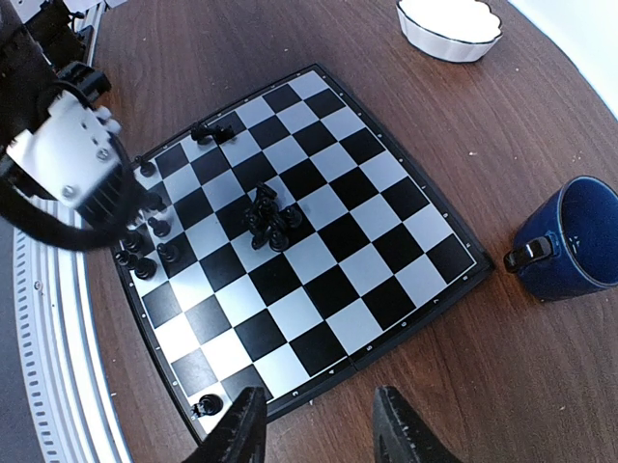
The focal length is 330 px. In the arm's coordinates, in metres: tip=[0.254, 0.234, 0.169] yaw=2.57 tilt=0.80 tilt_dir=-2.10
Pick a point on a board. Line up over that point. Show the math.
Board: at (235, 317)
Spot straight below the gripper: (328, 376)
Offset right in the picture ~ -0.071 m
Offset up in the picture ~ 0.045 m
Picture right, in the arm's axes = (cos(yaw), sin(yaw)) = (cos(2.57), sin(2.57)) = (-0.841, 0.541)
Picture up, in the arm's axes = (-sin(yaw), cos(yaw)) = (-0.541, -0.841)
Move = offset right * picture right + offset up * picture up = -0.071 * (-0.841, 0.541) + 0.045 * (-0.541, -0.841) = (0.035, -0.076) m
Goal = tip + move = (0.254, 0.234) + (0.035, -0.076) = (0.289, 0.158) m
Length of the move = sqrt(0.035**2 + (-0.076)**2) = 0.084 m
Lined up before moving (within 0.02 m)? 0.084 >= 0.02, so no
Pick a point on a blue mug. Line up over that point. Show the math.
Blue mug: at (563, 258)
Spot straight below the gripper: (328, 376)
Offset right in the picture ~ 0.168 m
Offset up in the picture ~ 0.063 m
Picture right, in the arm's axes = (cos(yaw), sin(yaw)) = (cos(2.57), sin(2.57)) = (-0.841, 0.541)
Picture up, in the arm's axes = (-sin(yaw), cos(yaw)) = (-0.541, -0.841)
Move = offset right * picture right + offset up * picture up = 0.168 * (-0.841, 0.541) + 0.063 * (-0.541, -0.841) = (-0.175, 0.038) m
Goal = tip + move = (0.254, 0.234) + (-0.175, 0.038) = (0.079, 0.272) m
Length of the move = sqrt((-0.175)**2 + 0.038**2) = 0.179 m
Lined up before moving (within 0.02 m)? 0.179 >= 0.02, so no
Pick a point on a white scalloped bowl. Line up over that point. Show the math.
White scalloped bowl: at (454, 50)
Spot straight below the gripper: (328, 376)
Offset right in the picture ~ 0.160 m
Offset up in the picture ~ 0.328 m
Picture right, in the arm's axes = (cos(yaw), sin(yaw)) = (cos(2.57), sin(2.57)) = (-0.841, 0.541)
Picture up, in the arm's axes = (-sin(yaw), cos(yaw)) = (-0.541, -0.841)
Move = offset right * picture right + offset up * picture up = 0.160 * (-0.841, 0.541) + 0.328 * (-0.541, -0.841) = (-0.312, -0.189) m
Goal = tip + move = (0.254, 0.234) + (-0.312, -0.189) = (-0.058, 0.045) m
Length of the move = sqrt((-0.312)**2 + (-0.189)**2) = 0.365 m
Lined up before moving (within 0.02 m)? 0.365 >= 0.02, so no
